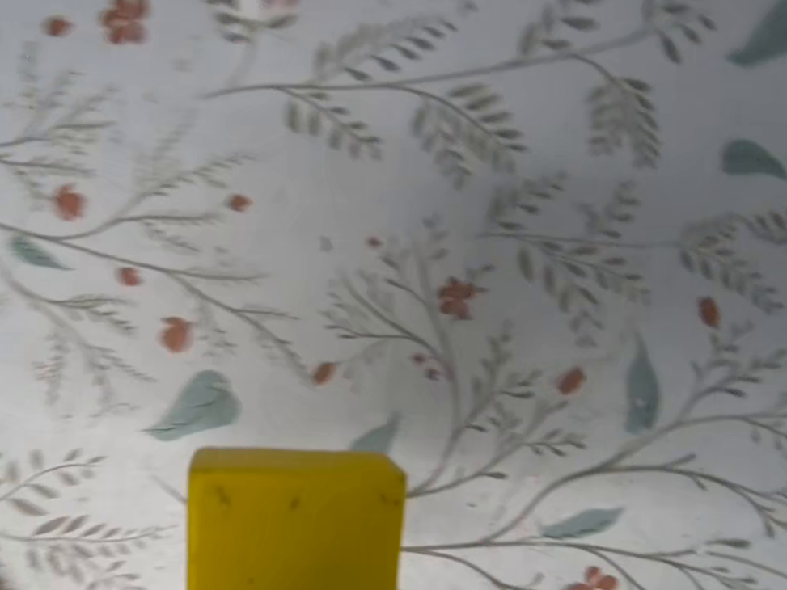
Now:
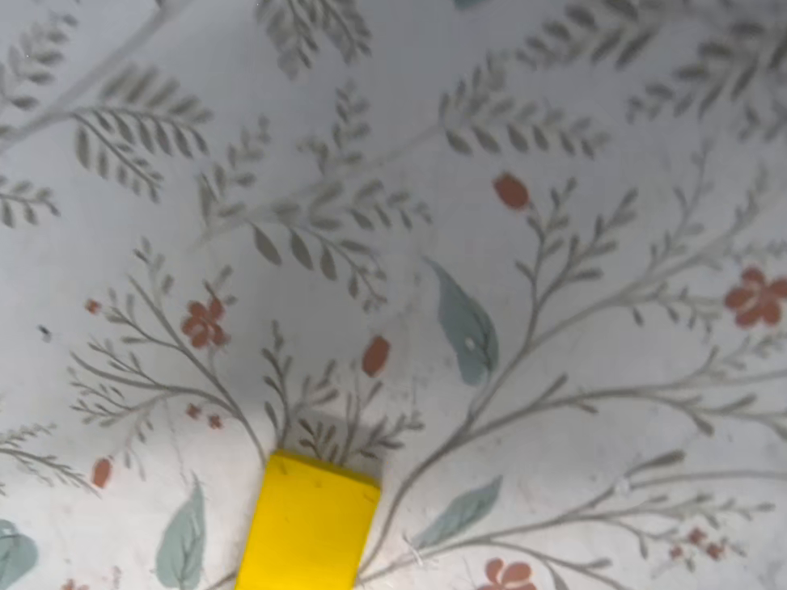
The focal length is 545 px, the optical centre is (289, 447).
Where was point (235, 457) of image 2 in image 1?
[435, 408]
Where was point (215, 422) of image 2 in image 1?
[431, 374]
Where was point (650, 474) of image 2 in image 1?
[722, 549]
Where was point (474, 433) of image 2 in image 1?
[617, 468]
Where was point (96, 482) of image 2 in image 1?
[315, 378]
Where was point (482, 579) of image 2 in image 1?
[580, 578]
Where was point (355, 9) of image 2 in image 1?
[655, 133]
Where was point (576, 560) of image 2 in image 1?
out of view
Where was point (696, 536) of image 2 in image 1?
out of view
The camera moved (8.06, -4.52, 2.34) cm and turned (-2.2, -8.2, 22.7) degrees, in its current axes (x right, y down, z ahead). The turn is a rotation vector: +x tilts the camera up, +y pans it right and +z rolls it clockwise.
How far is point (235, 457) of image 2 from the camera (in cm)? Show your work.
In image 1: (435, 408)
Lens distortion: small
With the camera's turn undone = (435, 408) rotated by (2.2, 8.2, -22.7) degrees = (489, 313)
Parallax in x = 489 - 235 = 254 px
Pixels from centre = 489 - 289 = 200 px
Depth = (focal length × move right - pixels from centre × move ahead) / parallax = (545 × 8.06 - 200 × 2.34) / 254 = (4392.7 - 468) / 254 = 3924.7 / 254 = 15.5 cm
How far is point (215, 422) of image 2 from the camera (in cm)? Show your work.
In image 1: (431, 374)
Lens distortion: small
With the camera's turn undone = (431, 374) rotated by (2.2, 8.2, -22.7) degrees = (471, 282)
Parallax in x = 471 - 215 = 256 px
Pixels from centre = 471 - 289 = 182 px
Depth = (focal length × move right - pixels from centre × move ahead) / parallax = (545 × 8.06 - 182 × 2.34) / 256 = (4392.7 - 425.88) / 256 = 3966.82 / 256 = 15.5 cm
